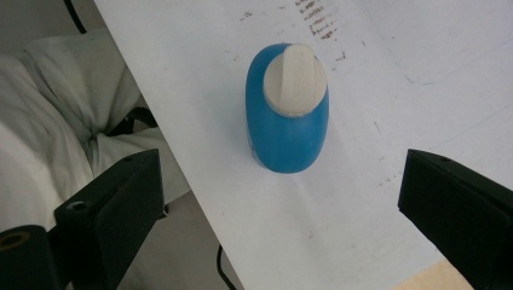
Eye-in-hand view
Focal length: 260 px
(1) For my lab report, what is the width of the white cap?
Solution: 3.2cm
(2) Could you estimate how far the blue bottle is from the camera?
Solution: 13.1cm
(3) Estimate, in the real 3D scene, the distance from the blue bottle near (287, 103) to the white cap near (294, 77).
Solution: 1.3cm
